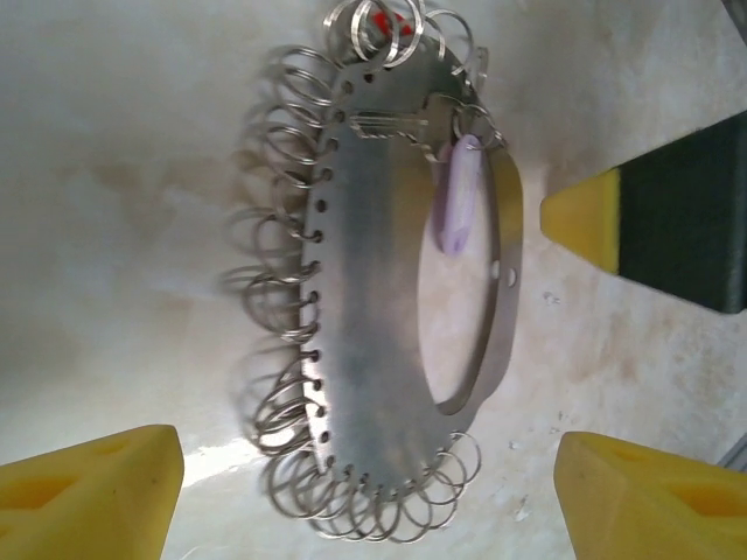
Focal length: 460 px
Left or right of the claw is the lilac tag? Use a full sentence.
With respect to the fingers, the lilac tag is located on the right.

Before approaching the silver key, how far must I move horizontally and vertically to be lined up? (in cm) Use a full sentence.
In the plane normal to the approach direction, the tool must move to align with the silver key by 0.9 cm right and 5.2 cm up.

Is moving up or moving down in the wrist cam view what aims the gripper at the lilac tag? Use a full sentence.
To aim directly at the lilac tag, the end effector must shift, in its own camera frame, up.

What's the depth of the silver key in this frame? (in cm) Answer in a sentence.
The distance from the camera to the silver key comes out to 16.1 cm.

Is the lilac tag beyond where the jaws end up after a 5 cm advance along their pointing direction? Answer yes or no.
yes

